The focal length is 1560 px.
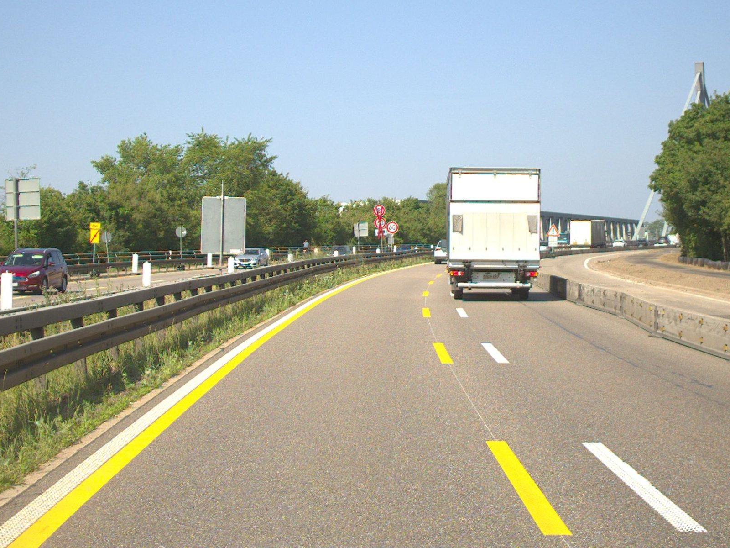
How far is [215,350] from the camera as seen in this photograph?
2102 centimetres

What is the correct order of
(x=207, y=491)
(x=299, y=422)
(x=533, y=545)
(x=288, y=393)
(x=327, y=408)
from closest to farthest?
(x=533, y=545) < (x=207, y=491) < (x=299, y=422) < (x=327, y=408) < (x=288, y=393)

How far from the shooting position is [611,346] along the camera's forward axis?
2288cm

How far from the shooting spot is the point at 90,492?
9.48m

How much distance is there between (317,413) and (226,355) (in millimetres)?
6664

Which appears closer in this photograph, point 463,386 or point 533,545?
point 533,545

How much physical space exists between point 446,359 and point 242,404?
19.6ft

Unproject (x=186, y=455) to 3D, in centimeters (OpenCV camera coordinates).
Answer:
(-128, 129, 1115)

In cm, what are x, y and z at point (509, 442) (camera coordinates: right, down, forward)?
(110, 127, 1188)

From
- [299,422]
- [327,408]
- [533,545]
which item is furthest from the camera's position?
[327,408]

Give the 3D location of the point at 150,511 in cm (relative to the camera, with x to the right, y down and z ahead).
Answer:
(-120, 132, 875)

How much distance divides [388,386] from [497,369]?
8.66ft

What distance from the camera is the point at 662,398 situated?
15.2 metres

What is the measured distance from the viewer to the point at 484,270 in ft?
128

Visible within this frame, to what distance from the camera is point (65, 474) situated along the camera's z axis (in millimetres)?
10234

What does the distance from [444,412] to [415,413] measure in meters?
0.30

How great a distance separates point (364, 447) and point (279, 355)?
8.99 m

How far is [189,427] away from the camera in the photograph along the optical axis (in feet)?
42.0

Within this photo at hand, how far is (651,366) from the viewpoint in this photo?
1912 centimetres

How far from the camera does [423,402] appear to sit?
48.3 feet

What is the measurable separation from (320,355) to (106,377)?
193 inches

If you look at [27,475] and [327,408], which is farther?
[327,408]

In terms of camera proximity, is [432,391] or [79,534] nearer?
[79,534]
